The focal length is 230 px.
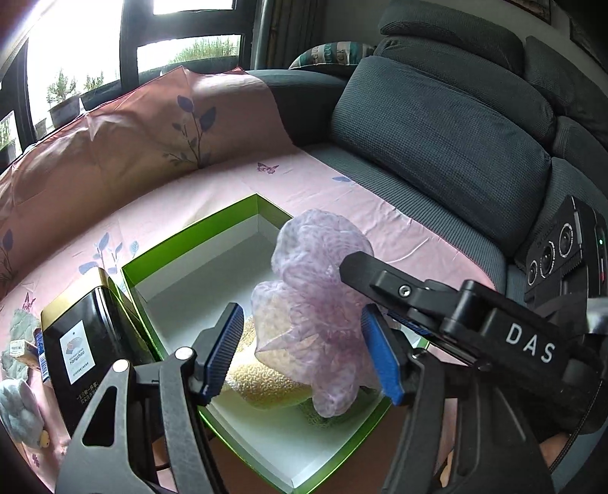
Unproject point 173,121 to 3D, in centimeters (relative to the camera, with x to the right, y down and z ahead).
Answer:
(-27.7, -27.1, 38.2)

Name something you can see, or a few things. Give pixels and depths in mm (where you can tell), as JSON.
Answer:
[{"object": "open green box", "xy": [190, 236], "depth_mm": 247}, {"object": "pink sheet", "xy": [190, 190], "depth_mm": 403}, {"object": "black box", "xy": [82, 342]}]

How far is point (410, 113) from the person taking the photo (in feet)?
1.631

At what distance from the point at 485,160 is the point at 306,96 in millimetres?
520

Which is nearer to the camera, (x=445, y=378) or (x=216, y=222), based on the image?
(x=445, y=378)

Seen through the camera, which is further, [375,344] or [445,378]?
[375,344]

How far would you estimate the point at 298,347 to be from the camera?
0.121 metres

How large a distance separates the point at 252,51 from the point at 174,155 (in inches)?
37.98

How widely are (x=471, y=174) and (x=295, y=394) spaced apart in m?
0.576

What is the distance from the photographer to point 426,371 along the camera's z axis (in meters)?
0.064

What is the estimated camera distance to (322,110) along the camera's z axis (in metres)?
0.623

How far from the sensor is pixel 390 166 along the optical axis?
0.569m

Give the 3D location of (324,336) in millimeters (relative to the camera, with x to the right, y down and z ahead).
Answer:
(11, 48, 122)

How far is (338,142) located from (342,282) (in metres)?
0.634

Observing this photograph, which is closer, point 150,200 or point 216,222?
point 216,222

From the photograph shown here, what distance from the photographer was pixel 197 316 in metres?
0.235

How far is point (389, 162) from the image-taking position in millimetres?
564

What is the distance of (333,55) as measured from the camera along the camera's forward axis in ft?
2.126
